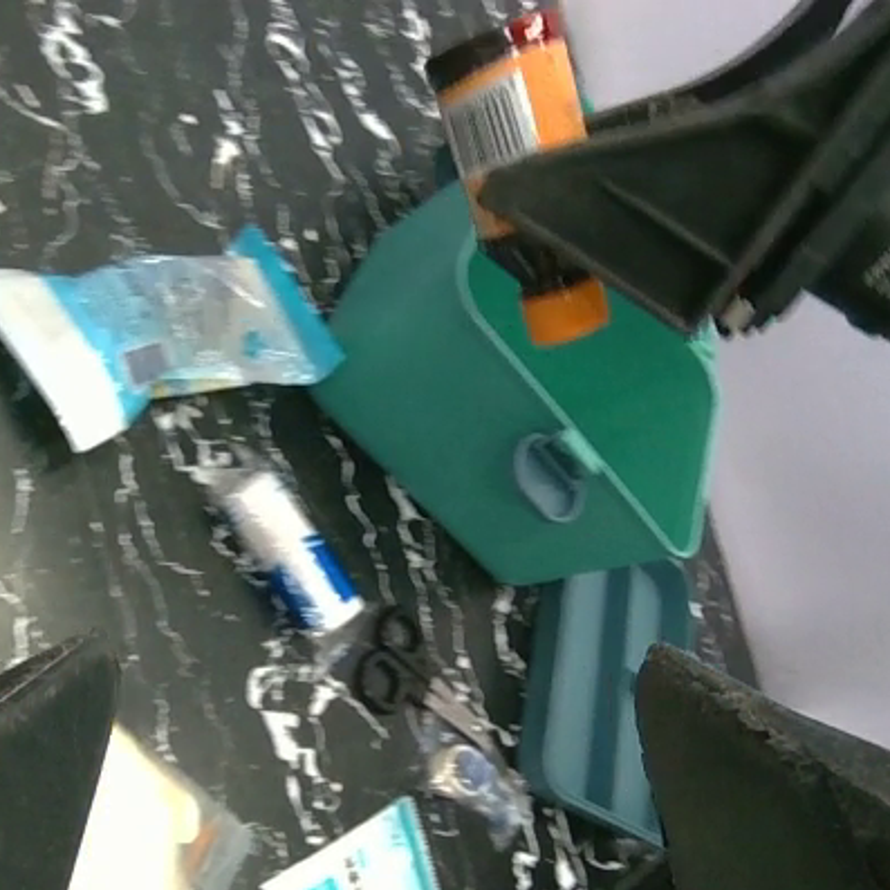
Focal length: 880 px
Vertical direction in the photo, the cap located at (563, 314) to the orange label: up.
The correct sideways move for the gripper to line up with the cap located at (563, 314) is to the right.
